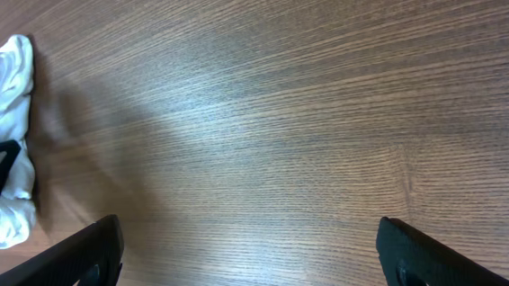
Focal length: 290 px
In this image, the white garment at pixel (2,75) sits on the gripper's left.
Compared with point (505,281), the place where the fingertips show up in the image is higher.
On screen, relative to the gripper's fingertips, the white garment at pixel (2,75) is higher.
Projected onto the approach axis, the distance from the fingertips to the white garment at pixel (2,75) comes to 239 mm.
